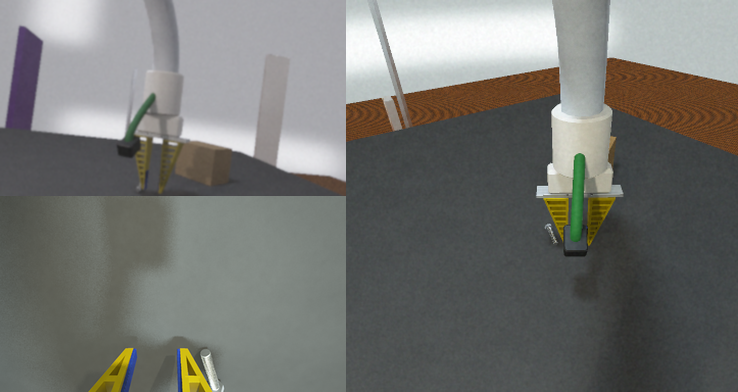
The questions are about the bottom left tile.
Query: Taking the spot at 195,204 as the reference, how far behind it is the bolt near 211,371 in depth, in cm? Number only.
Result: 4.2
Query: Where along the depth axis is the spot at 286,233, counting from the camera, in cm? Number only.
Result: 8.8
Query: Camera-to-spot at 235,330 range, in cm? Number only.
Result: 11.8
